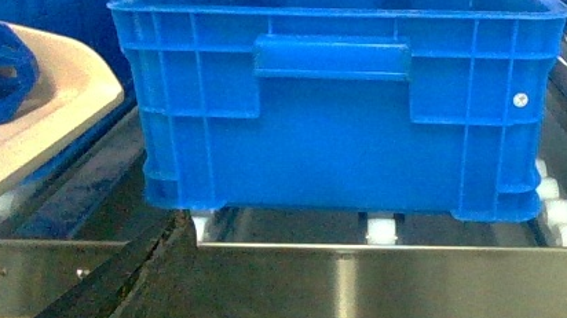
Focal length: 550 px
Operator question: is the rollers at pixel (560,214) on the right of the gripper?

yes

Approach-axis distance from fingertips to the rollers at pixel (560,214), please.

about 25.1 cm

